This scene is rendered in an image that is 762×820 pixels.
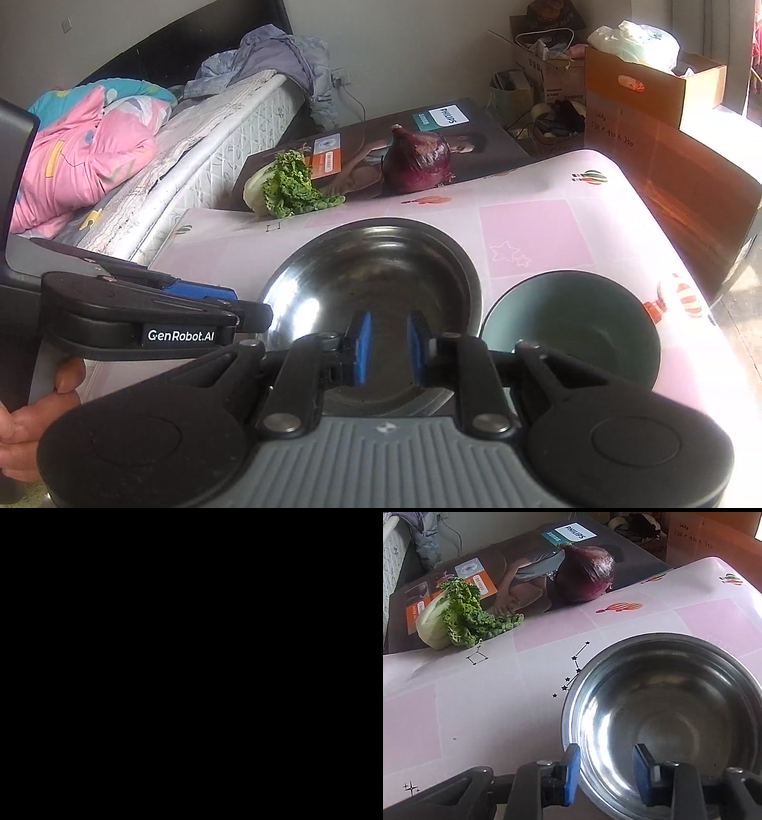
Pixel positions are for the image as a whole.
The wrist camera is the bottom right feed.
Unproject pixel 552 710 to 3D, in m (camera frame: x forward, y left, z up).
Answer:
(0.276, 0.019, -0.043)

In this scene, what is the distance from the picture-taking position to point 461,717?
11.12 inches

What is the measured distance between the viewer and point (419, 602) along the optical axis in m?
0.521

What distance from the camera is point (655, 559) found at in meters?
0.528

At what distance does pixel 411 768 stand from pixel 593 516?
139.2cm

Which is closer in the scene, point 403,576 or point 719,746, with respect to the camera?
point 719,746

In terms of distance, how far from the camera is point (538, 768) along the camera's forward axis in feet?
0.319

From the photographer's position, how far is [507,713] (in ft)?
0.918

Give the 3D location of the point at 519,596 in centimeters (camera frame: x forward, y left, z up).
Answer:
(49.2, 9.4, 12.1)

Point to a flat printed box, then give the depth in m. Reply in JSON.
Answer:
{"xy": [525, 562], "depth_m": 0.567}

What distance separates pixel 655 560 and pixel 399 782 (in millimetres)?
550

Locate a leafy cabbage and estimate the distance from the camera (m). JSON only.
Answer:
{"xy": [455, 616], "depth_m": 0.383}

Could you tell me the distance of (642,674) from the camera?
0.249m

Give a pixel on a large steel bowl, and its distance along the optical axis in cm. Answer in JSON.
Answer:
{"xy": [672, 713], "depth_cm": 24.1}

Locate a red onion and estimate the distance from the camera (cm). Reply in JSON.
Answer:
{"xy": [587, 573], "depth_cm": 40.8}

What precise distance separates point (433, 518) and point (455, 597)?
96.0 cm

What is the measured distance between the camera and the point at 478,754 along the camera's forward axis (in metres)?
0.254

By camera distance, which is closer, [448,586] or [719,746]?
[719,746]

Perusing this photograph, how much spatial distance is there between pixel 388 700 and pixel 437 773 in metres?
0.137

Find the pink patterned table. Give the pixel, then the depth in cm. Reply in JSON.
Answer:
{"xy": [467, 709], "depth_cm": 28.8}

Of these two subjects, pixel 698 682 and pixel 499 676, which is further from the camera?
pixel 499 676

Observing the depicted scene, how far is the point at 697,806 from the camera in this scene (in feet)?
0.217
